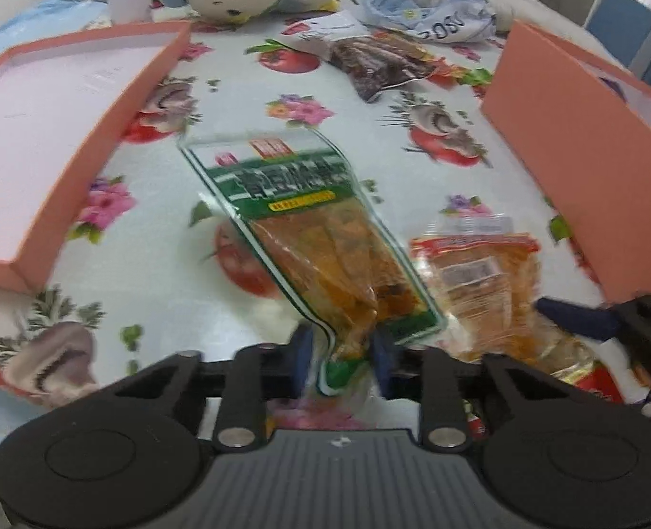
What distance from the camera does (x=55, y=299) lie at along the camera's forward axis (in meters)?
0.156

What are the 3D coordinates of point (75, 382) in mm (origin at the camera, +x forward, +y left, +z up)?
(135, 122, -59)

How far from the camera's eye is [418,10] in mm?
467

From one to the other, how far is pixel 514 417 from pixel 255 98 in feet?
1.008

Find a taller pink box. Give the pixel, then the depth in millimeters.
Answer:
(597,173), 212 millimeters

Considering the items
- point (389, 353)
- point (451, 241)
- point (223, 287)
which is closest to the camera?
point (389, 353)

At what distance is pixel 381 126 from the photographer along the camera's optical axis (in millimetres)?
293

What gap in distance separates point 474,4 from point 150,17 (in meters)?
0.489

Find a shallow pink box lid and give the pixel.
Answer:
(33, 149)

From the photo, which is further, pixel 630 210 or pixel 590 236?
pixel 590 236

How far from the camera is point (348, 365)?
14.9cm

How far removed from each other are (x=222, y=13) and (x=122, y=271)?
0.386m

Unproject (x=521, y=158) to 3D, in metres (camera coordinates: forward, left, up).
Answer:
(0.302, -0.193, 0.103)

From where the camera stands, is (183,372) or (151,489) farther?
(183,372)

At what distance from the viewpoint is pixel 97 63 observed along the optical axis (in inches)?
12.05

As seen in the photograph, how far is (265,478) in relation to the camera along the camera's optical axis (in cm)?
5.2

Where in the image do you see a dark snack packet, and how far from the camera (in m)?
(376, 62), 0.317 m

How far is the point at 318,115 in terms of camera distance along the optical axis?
28.7cm

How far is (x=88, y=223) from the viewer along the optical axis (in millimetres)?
188

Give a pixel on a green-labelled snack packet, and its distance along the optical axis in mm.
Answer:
[305,220], 159 mm

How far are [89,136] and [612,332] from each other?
337 mm

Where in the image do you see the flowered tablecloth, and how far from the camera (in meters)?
(257,106), 0.282 meters
